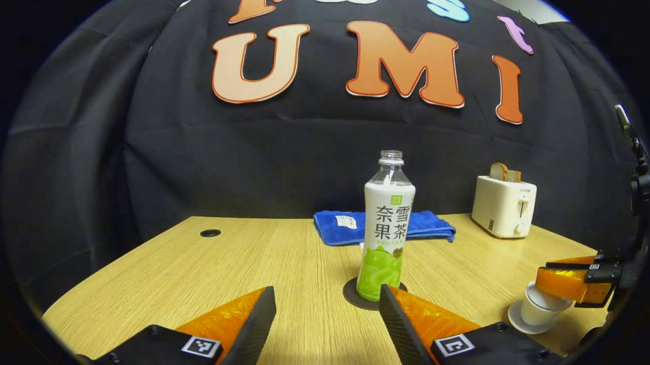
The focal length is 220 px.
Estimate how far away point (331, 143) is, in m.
0.595
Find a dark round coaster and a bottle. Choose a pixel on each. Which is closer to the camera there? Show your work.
Dark round coaster: pixel (369, 305), depth ≈ 27.8 cm
Bottle: pixel (390, 190), depth ≈ 22.8 cm
Comparison: 22.8 < 27.8
Closer to the camera: bottle
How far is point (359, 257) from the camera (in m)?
0.432
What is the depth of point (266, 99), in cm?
54.6
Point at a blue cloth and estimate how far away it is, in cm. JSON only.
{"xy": [427, 228], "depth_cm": 51.5}
